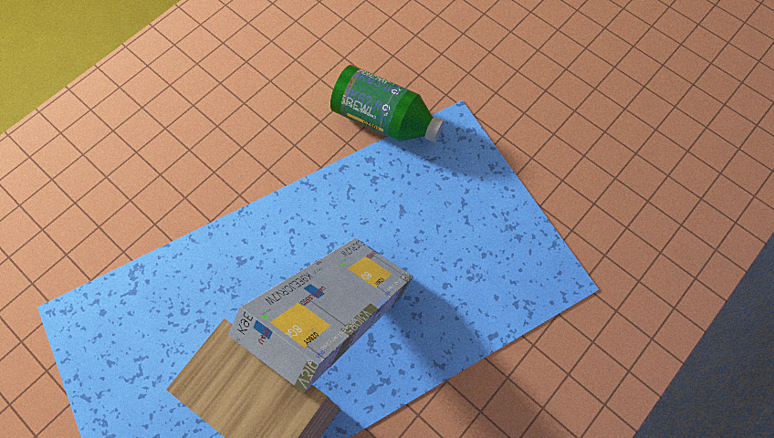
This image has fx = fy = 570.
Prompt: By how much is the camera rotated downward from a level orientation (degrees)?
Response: 68 degrees

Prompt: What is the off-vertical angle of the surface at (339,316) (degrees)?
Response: 42 degrees

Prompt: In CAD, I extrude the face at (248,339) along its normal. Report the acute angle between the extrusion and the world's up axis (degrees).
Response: 42 degrees

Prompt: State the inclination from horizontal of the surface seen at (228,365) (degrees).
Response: 0 degrees

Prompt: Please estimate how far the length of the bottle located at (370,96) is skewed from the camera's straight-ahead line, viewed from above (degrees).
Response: 63 degrees

